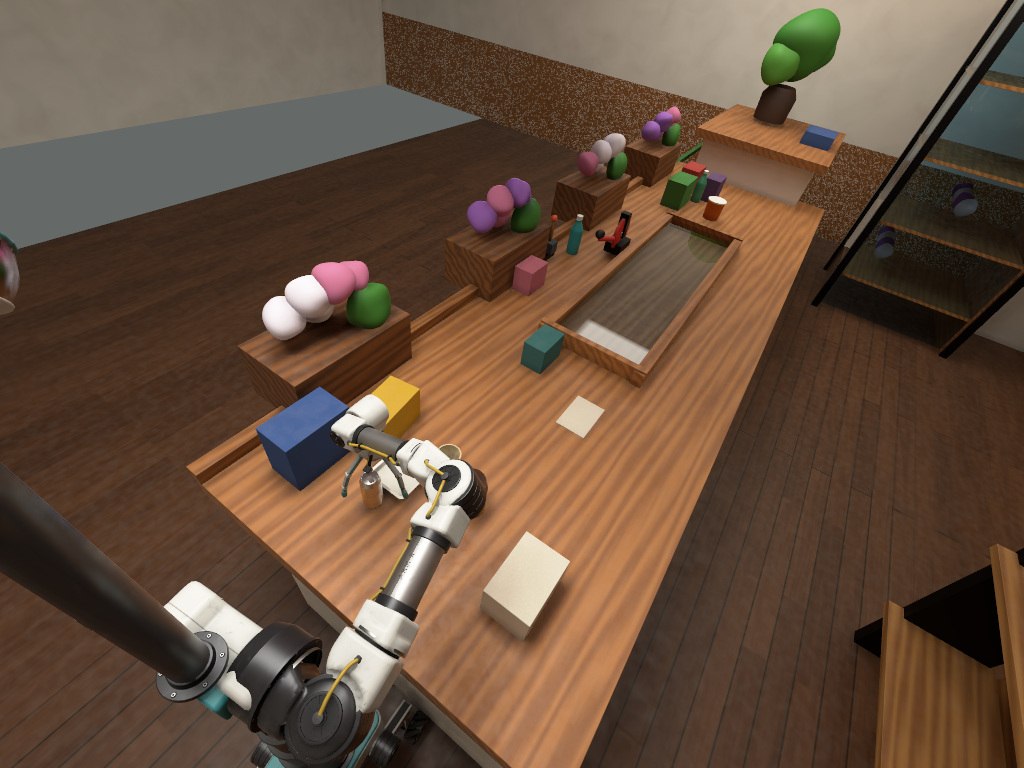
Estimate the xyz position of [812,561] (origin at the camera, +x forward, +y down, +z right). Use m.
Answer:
(2.481, 0.963, 1.630)

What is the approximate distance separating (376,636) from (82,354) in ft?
11.00

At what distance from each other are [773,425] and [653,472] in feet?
6.79

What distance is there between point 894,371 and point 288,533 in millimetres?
4609

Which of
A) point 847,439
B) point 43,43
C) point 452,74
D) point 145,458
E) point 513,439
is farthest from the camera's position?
point 452,74

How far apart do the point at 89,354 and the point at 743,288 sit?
157.19 inches

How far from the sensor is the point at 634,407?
1.81 metres

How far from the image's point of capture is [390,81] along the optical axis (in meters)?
7.89

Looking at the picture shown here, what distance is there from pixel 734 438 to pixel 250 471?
2.82m

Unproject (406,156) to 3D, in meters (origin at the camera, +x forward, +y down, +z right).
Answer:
(5.788, -2.879, -1.335)

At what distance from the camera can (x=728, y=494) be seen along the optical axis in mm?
2725

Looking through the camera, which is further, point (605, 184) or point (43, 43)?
point (43, 43)

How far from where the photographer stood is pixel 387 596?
743mm

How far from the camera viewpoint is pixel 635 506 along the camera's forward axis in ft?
4.89

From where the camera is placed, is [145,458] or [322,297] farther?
[145,458]

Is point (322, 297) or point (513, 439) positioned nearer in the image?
point (322, 297)

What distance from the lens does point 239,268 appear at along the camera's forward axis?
3702 millimetres

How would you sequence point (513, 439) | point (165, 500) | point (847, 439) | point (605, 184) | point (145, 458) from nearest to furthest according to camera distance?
point (513, 439) → point (165, 500) → point (145, 458) → point (605, 184) → point (847, 439)

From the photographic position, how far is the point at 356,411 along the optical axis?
1.08m

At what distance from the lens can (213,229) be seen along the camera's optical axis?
4059 mm

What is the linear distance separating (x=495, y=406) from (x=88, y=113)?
644.0 cm

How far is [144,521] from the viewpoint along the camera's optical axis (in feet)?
7.20

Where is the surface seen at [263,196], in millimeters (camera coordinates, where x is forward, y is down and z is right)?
(4596, -1884, -2497)
